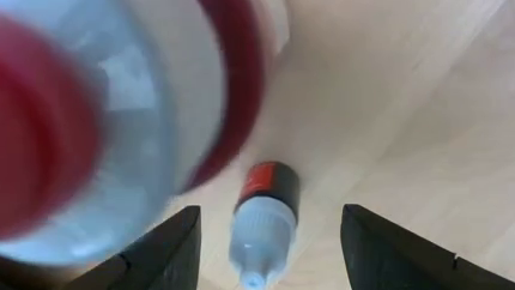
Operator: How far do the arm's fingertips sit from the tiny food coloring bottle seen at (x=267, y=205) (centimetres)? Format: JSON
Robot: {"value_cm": 0.8}
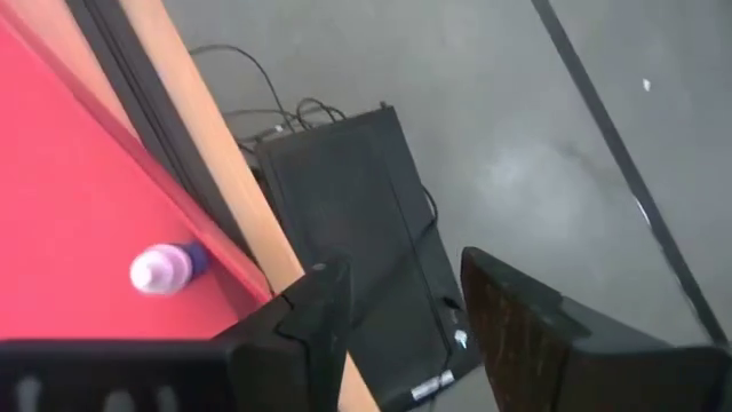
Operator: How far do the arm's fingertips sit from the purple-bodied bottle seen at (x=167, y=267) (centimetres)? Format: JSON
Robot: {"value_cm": 11.2}
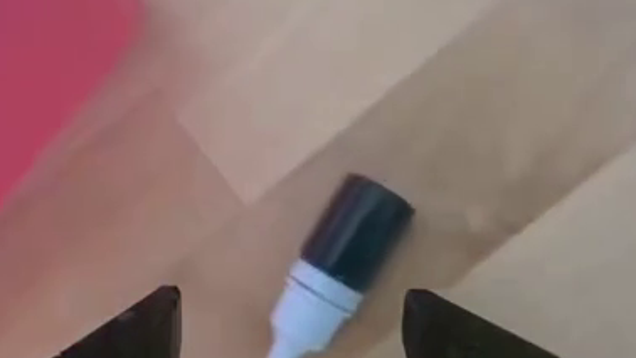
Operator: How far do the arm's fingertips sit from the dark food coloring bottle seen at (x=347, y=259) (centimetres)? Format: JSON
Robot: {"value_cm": 2.5}
